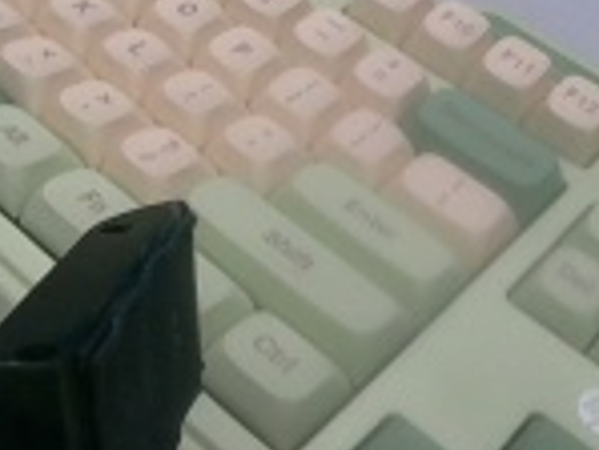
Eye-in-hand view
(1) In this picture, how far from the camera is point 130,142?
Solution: Point 130,142 lies at roughly 17.9 cm from the camera.
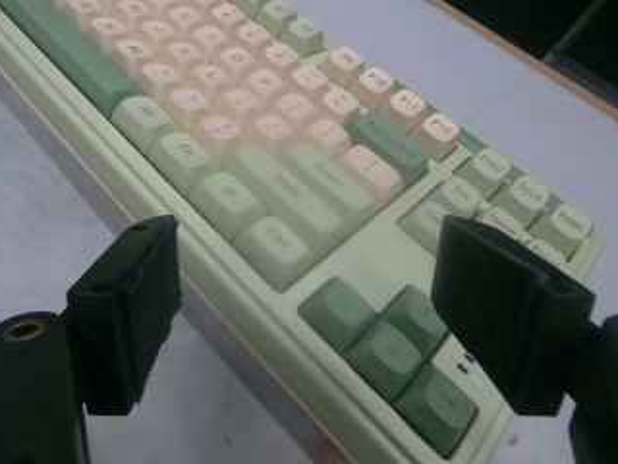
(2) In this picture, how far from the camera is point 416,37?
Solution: Point 416,37 lies at roughly 35.0 cm from the camera.
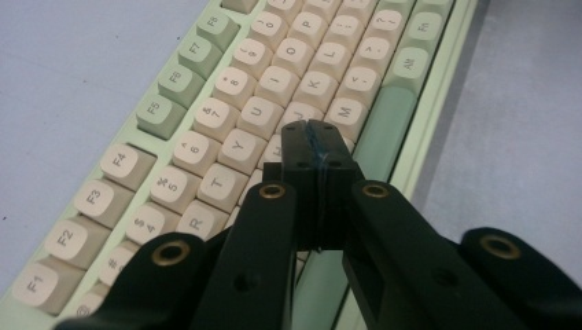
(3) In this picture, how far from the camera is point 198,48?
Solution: Point 198,48 lies at roughly 15.1 cm from the camera.
